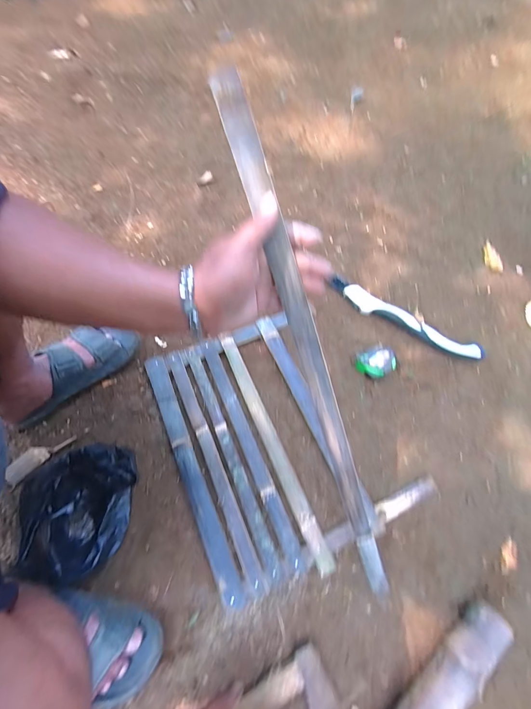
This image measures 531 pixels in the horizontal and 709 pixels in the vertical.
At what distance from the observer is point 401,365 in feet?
2.299

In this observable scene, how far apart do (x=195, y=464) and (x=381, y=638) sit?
1.351ft

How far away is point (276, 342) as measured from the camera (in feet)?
2.281

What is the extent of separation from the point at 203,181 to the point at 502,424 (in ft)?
3.212

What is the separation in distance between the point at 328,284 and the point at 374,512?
1.657 ft

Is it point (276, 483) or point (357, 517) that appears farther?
point (276, 483)

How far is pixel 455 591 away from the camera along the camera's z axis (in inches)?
20.64

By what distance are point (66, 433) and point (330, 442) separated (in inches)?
20.20

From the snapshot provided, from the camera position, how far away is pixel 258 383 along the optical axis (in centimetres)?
68.6

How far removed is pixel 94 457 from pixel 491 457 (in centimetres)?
74.1

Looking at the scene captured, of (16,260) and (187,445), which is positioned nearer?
(16,260)

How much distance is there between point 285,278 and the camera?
32.0 centimetres

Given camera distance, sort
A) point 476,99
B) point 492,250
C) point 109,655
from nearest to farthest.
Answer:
point 109,655 < point 492,250 < point 476,99

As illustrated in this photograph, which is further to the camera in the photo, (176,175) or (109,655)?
(176,175)

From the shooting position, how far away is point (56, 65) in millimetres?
1208

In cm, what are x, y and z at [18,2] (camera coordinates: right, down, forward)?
(-112.7, -160.1, 142.6)

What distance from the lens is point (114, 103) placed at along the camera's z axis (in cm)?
118.3

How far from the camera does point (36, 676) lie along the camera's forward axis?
20.4cm

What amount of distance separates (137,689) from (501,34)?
2415 millimetres

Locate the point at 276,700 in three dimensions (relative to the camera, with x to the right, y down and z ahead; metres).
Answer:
(0.016, 0.495, 0.449)

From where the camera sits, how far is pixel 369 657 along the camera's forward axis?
0.489 metres

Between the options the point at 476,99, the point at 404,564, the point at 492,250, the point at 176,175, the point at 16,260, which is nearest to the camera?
the point at 16,260

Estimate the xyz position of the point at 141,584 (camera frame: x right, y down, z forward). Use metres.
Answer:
(-0.204, 0.377, 0.514)
